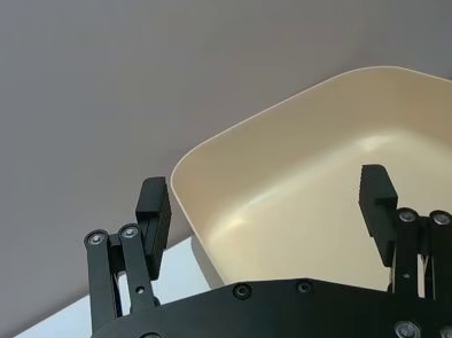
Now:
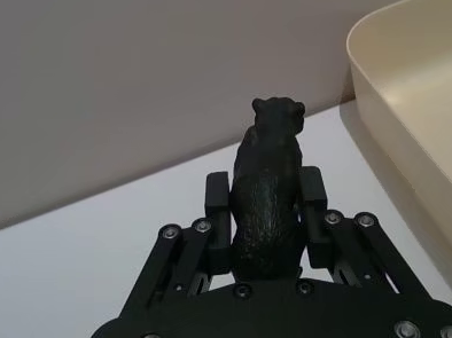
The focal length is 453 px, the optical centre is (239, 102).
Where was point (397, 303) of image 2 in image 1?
on the gripper
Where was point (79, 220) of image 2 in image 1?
out of view
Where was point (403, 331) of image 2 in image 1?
on the gripper
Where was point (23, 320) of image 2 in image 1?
out of view
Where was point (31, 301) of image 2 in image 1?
out of view
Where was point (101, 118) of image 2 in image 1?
out of view
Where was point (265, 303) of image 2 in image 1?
on the gripper
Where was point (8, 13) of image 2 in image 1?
out of view
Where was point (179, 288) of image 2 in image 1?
on the gripper
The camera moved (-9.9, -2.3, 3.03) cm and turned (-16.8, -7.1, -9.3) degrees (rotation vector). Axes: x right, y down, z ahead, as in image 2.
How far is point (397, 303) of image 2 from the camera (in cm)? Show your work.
Same point in image 1: it moves with the camera, so can't triangulate
Depth by eye ≈ 11.4 cm
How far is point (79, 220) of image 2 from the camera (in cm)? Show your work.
Same point in image 1: out of view, so can't triangulate
Depth by eye ≈ 34.1 cm
